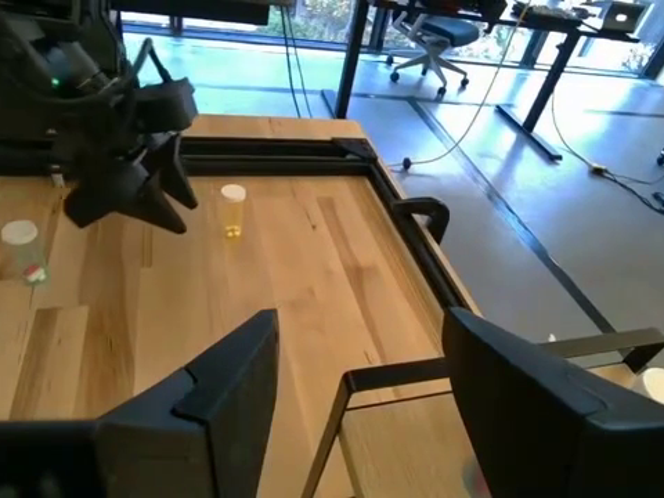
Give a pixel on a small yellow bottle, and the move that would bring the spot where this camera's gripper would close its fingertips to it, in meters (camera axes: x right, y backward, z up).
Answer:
(233,208), offset (-0.120, -0.393, 0.065)

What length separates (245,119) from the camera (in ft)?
2.434

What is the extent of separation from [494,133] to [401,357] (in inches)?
115.74

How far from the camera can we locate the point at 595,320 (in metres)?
1.829

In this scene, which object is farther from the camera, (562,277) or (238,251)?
(562,277)

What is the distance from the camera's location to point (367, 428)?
22.3 centimetres

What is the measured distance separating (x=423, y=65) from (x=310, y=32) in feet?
3.061

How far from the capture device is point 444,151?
270.0 cm

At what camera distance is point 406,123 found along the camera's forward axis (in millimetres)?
2903

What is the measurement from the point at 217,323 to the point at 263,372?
36.4cm

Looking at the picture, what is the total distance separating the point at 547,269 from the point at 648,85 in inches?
154.21

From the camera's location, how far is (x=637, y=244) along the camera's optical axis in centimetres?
231.9

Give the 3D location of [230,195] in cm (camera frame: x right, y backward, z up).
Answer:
(-11.2, -49.2, 5.9)

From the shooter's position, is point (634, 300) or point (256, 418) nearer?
point (256, 418)

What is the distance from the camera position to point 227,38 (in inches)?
133.66

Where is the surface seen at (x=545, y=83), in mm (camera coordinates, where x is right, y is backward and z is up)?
(1431, -3005, 1108)

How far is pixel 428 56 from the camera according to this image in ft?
11.272

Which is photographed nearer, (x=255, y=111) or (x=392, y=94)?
(x=255, y=111)
